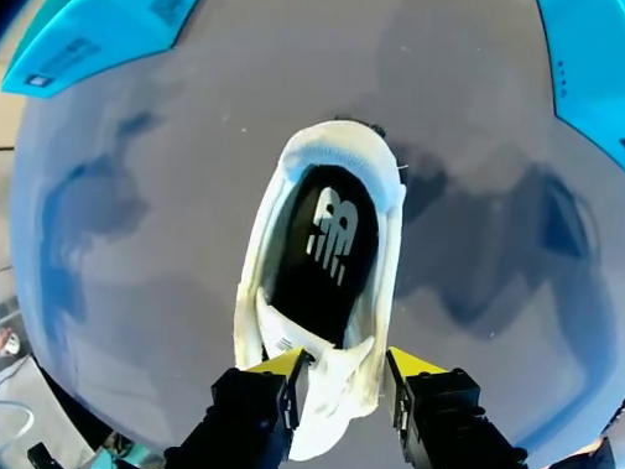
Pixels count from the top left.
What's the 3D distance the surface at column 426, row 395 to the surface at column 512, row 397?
30 cm
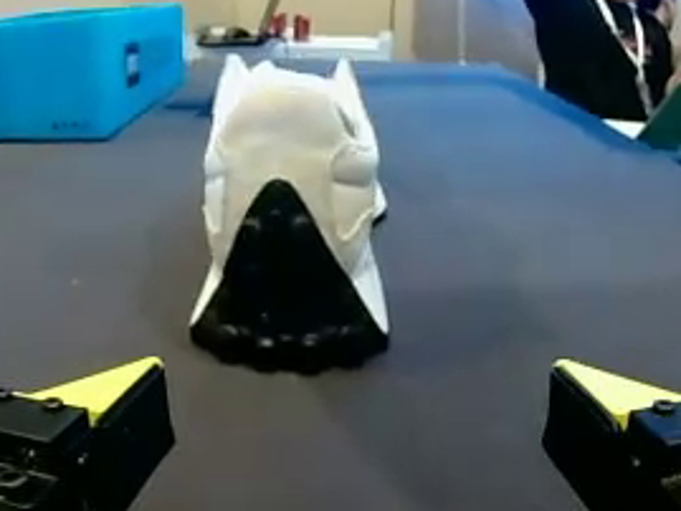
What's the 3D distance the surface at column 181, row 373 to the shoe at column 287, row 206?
9 cm
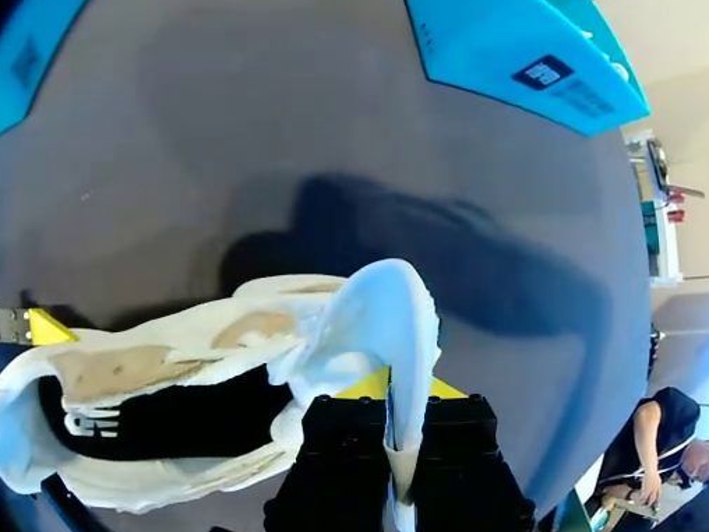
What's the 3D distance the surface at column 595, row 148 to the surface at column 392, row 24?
42 cm
